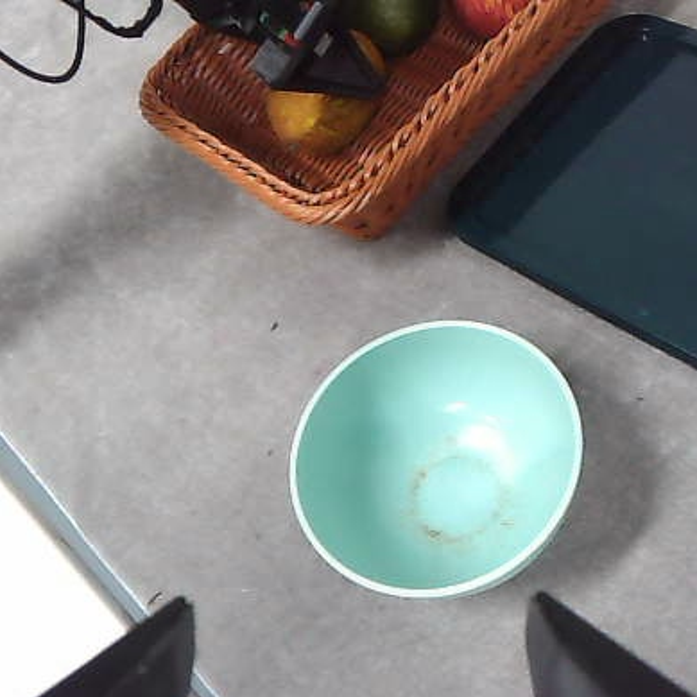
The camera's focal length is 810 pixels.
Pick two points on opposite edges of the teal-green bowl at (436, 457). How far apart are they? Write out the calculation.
Actual size ≈ 12.0 cm
Opposite edges: (291, 459), (583, 459)
Size in the image = 583 − 291 = 292 px
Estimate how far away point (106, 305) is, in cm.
50.1
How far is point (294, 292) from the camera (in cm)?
45.6
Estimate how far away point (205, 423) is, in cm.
43.7
